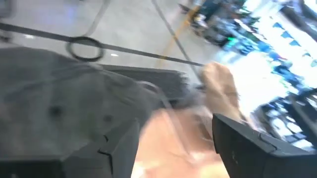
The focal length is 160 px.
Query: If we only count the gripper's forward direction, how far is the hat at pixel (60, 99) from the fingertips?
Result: In the pointing direction, the distance still to close between the jaws and the hat at pixel (60, 99) is 13.8 centimeters.
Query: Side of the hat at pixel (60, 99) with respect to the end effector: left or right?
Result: Relative to the gripper, the hat at pixel (60, 99) is on the left.
